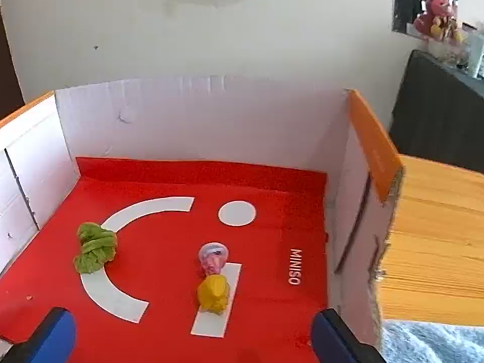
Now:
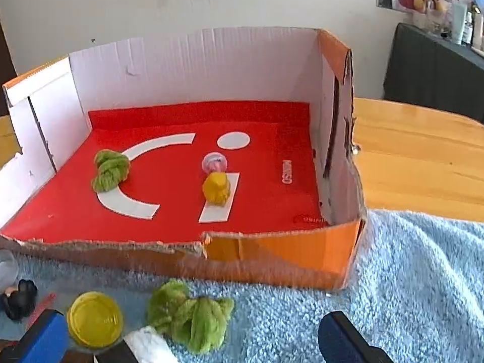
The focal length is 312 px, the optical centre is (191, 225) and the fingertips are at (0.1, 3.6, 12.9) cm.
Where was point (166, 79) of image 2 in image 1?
[164, 130]
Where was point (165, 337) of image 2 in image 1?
out of view
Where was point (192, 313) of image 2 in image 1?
out of view
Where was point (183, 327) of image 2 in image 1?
out of view
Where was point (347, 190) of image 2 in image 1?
[362, 328]
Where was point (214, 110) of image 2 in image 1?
[218, 171]
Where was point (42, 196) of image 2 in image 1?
[21, 265]
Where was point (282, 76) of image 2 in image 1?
[299, 139]
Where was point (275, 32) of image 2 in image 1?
[296, 90]
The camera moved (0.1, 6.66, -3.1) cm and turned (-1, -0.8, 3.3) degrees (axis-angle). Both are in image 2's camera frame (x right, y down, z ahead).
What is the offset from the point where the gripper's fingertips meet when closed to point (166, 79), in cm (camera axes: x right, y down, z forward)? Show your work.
Match in image 1: (164, 130)
Lens distortion: too large to triangulate
Depth by eye ~ 30.9 cm
Right of the camera ~ -2.7 cm
Down from the camera ~ -15.7 cm
From the fingertips = (right, down, depth) - fingertips = (-2.7, -15.7, 30.9) - (0.1, 3.6, 12.9) = (-2.8, -19.3, 18.0) cm
Between the fingers? no
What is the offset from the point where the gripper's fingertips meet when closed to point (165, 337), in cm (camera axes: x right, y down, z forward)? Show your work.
Match in image 1: out of view, so can't triangulate
Depth by eye ~ 15.1 cm
Right of the camera ~ -1.3 cm
Down from the camera ~ 5.7 cm
From the fingertips = (right, down, depth) - fingertips = (-1.3, 5.7, 15.1) - (0.1, 3.6, 12.9) = (-1.4, 2.1, 2.2) cm
Between the fingers? no
